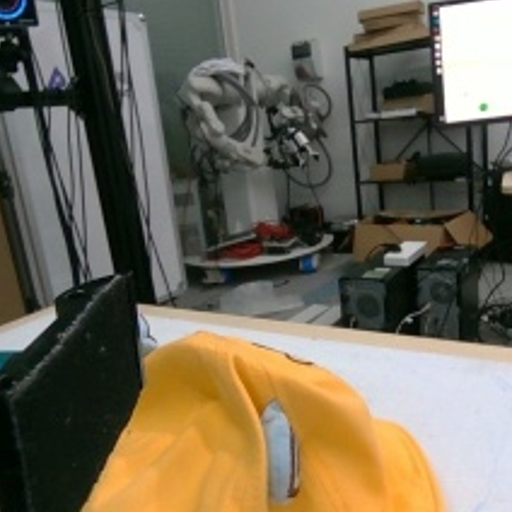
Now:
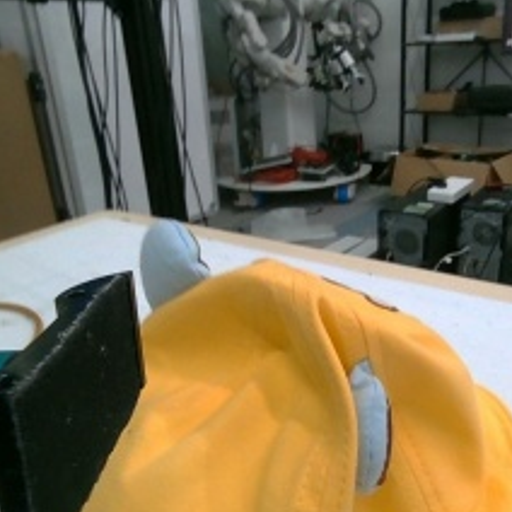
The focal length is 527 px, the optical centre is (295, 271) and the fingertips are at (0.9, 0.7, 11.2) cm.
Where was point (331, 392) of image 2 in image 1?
[247, 426]
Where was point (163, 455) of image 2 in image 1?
[124, 487]
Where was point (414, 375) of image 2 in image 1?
[318, 412]
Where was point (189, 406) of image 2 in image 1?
[144, 450]
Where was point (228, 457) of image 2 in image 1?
[174, 483]
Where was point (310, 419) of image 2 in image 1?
[234, 448]
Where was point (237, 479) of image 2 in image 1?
[181, 499]
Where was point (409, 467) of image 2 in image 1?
[322, 486]
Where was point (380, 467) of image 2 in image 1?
[287, 479]
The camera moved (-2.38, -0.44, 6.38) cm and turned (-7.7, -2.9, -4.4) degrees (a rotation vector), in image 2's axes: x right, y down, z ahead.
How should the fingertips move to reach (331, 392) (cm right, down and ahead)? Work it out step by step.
In image 1: (247, 426)
Lens distortion: small
Without the rotation = (247, 426) rotated by (7.7, 2.9, 4.4) degrees = (266, 348)
Disparity in x = 266 - 331 = -65 px
Pixels from centre = 266 - 295 = -29 px
Depth = (focal length * move right - pixels from centre * move ahead) / disparity = (527 * (-2.38) - (-29) * 6.38) / (-65) = (-1254.26 - (-185.02)) / (-65) = -1069.24 / (-65) = 16.4 cm
Right of the camera = (x - centre x) * depth / focal length = (331 - 295) * 16.4 / 527 = 1.1 cm
Down from the camera = (y - centre y) * depth / focal length = (392 - 271) * 16.4 / 527 = 3.8 cm
Offset = (right, down, depth) - fingertips = (1.1, 3.8, 16.4) - (0.9, 0.7, 11.2) = (0.2, 3.1, 5.2) cm
Between the fingers? no
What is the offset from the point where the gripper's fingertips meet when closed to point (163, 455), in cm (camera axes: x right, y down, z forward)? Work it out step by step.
In image 1: (124, 487)
Lens distortion: small
Without the rotation = (124, 487) rotated by (7.7, 2.9, 4.4) degrees = (147, 394)
Disparity in y = 394 - 455 = -61 px
Pixels from centre = 394 - 271 = 123 px
Depth = (focal length * move down - pixels from centre * move ahead) / disparity = (527 * (-0.44) - 123 * 6.38) / (-61) = (-231.88 - 784.74) / (-61) = -1016.62 / (-61) = 16.7 cm
Right of the camera = (x - centre x) * depth / focal length = (163 - 295) * 16.7 / 527 = -4.2 cm
Down from the camera = (y - centre y) * depth / focal length = (455 - 271) * 16.7 / 527 = 5.8 cm
Offset = (right, down, depth) - fingertips = (-4.2, 5.8, 16.7) - (0.9, 0.7, 11.2) = (-5.1, 5.1, 5.5) cm
Between the fingers? no
